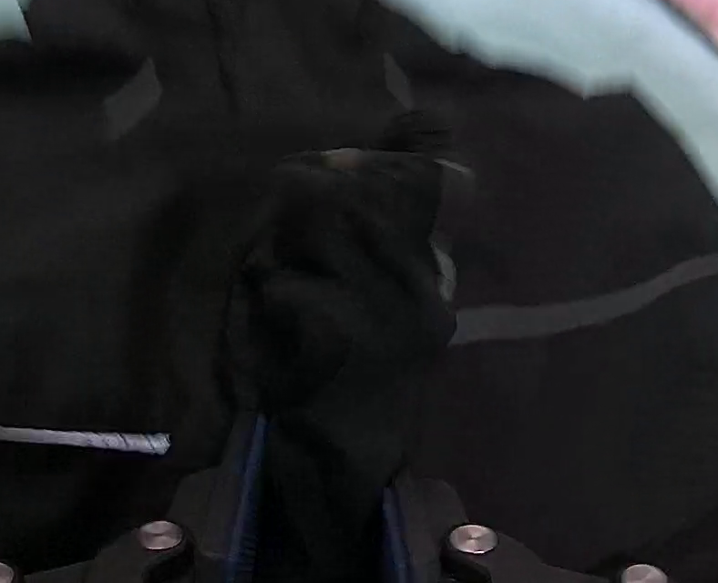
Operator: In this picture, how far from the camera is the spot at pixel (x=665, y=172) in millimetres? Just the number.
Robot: 277
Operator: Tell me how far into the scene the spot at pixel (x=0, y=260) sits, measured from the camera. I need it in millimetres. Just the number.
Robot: 169
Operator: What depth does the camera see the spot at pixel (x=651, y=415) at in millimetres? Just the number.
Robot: 192
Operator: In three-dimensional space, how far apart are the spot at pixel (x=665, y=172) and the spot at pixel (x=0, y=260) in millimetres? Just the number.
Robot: 319
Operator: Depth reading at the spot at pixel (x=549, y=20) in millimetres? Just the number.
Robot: 440
